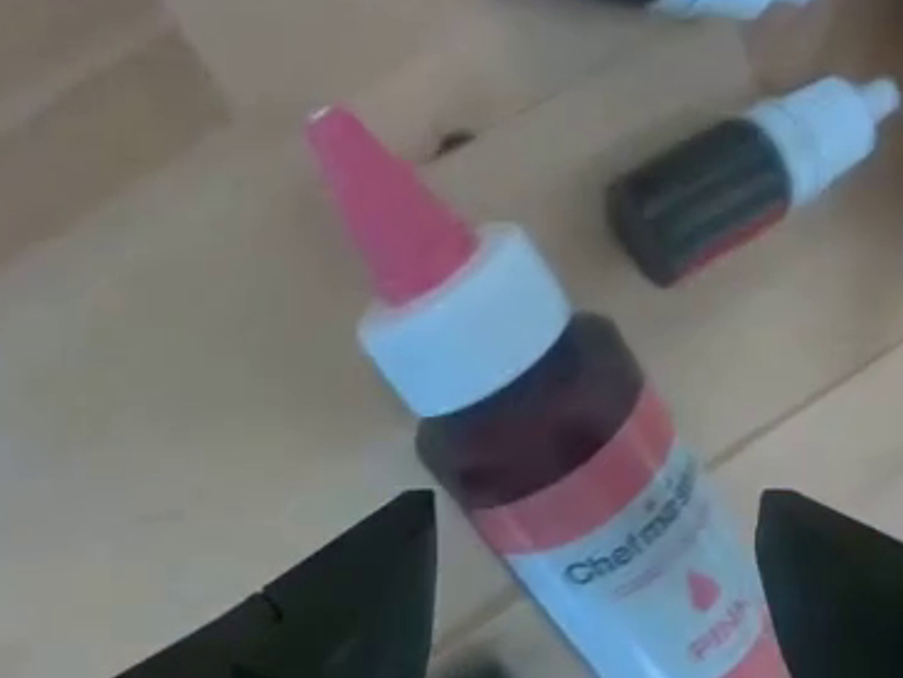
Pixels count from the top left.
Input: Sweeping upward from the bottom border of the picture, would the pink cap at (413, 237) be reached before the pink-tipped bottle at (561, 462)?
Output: No.
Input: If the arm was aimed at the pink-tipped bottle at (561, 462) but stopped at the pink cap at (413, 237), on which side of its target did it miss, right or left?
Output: Left.
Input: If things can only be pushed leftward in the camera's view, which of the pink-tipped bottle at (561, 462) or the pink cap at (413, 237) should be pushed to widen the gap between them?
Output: The pink cap.
